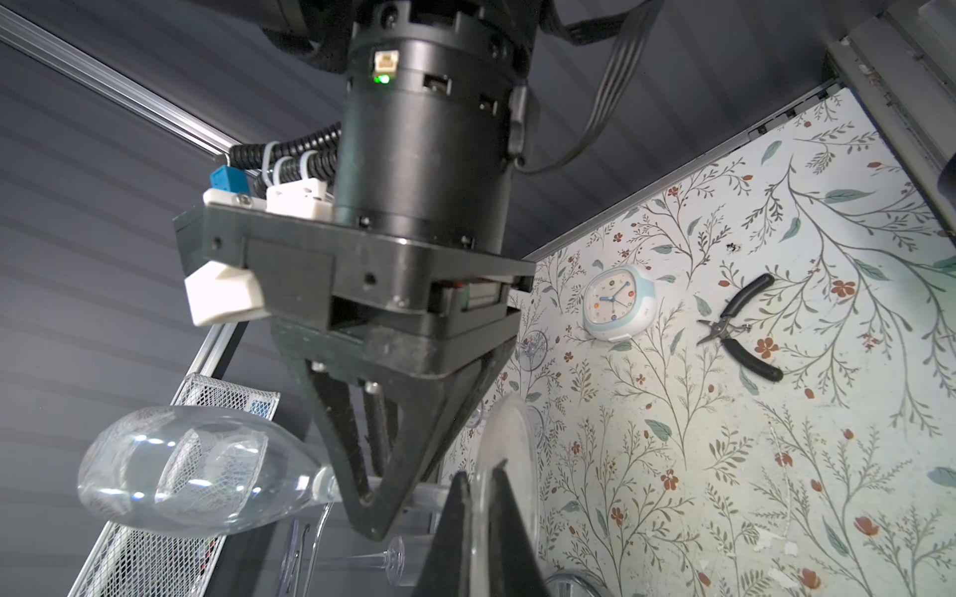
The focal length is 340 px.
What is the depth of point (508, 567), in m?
0.061
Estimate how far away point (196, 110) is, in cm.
58.2
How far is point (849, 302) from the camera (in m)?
0.304
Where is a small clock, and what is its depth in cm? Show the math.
Pixel: (619, 299)
Opposite edges: (583, 308), (655, 298)
Apparent size = sqrt((655 - 583)**2 + (308 - 298)**2) = 73 px
Actual size ~ 9.8 cm
Depth = focal length * actual size / apparent size = 340 * 9.8 / 73 = 45.6 cm
